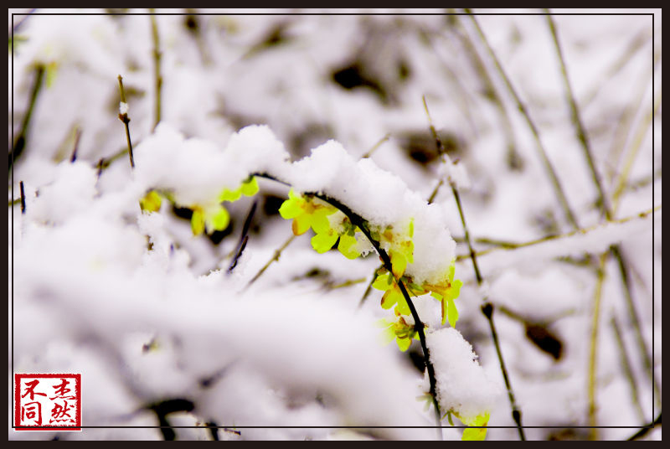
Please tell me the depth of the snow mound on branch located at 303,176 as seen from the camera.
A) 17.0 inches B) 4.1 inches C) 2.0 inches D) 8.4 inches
D) 8.4 inches

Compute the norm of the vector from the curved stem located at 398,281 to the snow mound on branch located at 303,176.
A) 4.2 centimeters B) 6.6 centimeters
B) 6.6 centimeters

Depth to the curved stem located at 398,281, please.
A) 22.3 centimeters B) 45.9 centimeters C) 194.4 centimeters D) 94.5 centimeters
A) 22.3 centimeters

